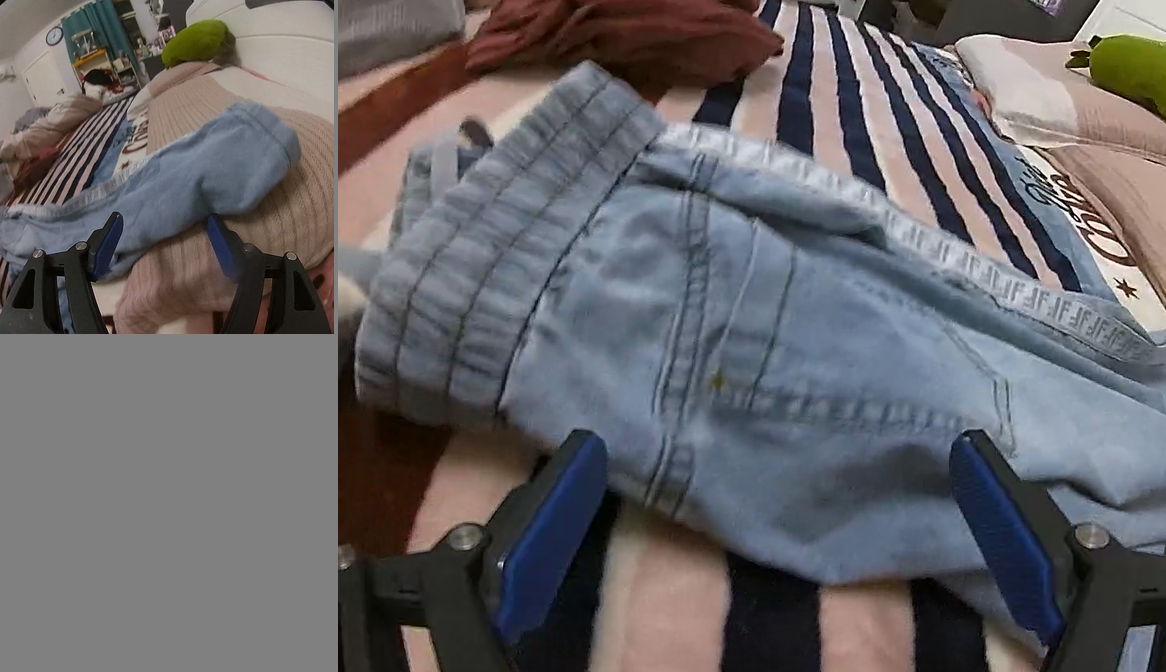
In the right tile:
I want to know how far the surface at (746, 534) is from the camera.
About 14.3 cm
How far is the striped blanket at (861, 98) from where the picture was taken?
About 55.7 cm
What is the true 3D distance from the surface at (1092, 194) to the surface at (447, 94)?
About 77.6 cm
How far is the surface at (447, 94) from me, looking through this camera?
About 28.8 cm
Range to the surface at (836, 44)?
About 75.5 cm
